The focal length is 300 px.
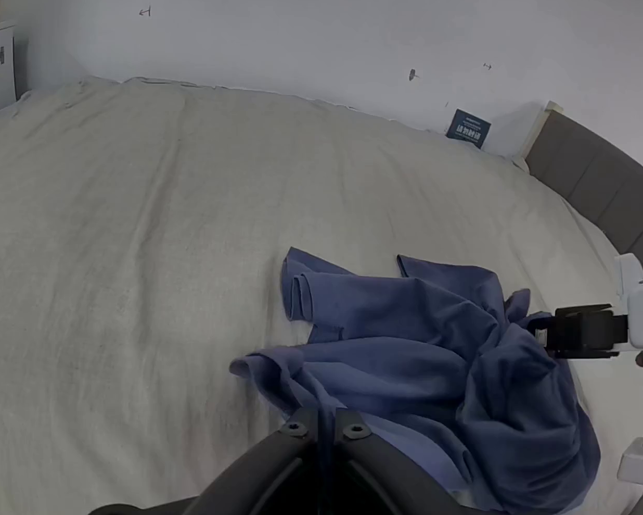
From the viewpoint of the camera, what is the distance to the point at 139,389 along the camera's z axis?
0.543ft

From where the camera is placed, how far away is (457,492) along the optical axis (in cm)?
15.0

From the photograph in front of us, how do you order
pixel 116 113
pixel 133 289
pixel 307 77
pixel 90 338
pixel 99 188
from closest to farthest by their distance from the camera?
1. pixel 90 338
2. pixel 133 289
3. pixel 99 188
4. pixel 116 113
5. pixel 307 77

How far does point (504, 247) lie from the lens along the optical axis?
17.11 inches

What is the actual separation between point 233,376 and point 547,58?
1.47 metres

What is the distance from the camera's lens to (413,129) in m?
0.92

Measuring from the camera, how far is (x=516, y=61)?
2.740 feet

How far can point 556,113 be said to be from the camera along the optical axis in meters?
0.85

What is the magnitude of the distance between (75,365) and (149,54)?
112.7 centimetres

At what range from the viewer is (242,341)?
21.7cm

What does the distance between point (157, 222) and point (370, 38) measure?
37.76 inches

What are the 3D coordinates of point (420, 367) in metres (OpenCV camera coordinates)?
(0.076, 0.084, 0.210)

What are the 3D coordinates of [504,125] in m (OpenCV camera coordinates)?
(0.763, -0.573, 1.026)

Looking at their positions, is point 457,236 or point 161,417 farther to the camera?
point 457,236

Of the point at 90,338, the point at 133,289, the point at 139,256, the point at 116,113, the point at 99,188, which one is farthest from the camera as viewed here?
the point at 116,113

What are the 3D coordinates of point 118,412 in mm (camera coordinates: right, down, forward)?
(-137, 100, 149)

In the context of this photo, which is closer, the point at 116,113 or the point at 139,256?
the point at 139,256

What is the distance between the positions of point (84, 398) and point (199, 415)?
0.09 m

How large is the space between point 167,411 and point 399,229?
332mm

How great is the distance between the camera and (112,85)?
702mm

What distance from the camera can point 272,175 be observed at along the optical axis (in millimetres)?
406

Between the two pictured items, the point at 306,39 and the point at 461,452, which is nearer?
the point at 461,452

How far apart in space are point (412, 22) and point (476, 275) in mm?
964
